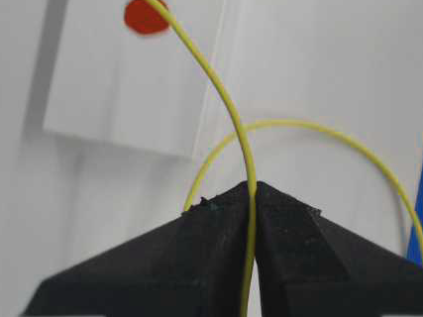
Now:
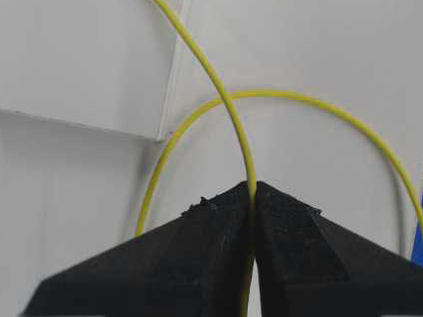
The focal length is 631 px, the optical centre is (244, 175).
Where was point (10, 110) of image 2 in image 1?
[70, 135]
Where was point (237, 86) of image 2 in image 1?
[257, 115]
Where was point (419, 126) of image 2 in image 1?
[412, 148]
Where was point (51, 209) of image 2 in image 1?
[100, 219]
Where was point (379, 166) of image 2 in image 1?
[379, 182]
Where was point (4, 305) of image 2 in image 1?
hidden
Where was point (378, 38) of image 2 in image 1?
[376, 74]
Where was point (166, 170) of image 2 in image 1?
[198, 186]
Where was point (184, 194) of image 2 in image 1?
hidden
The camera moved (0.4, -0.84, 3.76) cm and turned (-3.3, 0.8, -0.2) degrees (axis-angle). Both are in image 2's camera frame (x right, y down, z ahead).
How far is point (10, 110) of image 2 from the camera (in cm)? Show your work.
In image 1: (70, 135)
Lens distortion: small
Corrected for the turn = (70, 135) rotated by (3.3, -0.8, 0.2) degrees = (60, 97)
Disparity in x = 60 - 10 = 50 px
Pixels from centre = 60 - 244 = -184 px
Depth = (focal length * move right - pixels from centre * move ahead) / disparity = (631 * 0.4 - (-184) * 3.76) / 50 = (252.4 - (-691.84)) / 50 = 944.24 / 50 = 18.9 cm
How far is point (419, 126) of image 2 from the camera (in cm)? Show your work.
In image 1: (412, 148)
Lens distortion: small
Corrected for the turn = (412, 148) rotated by (3.3, -0.8, 0.2) degrees = (403, 112)
Disparity in x = 403 - 419 = -16 px
Pixels from centre = 403 - 244 = 159 px
Depth = (focal length * move right - pixels from centre * move ahead) / disparity = (631 * 0.4 - 159 * 3.76) / (-16) = (252.4 - 597.84) / (-16) = -345.44 / (-16) = 21.6 cm
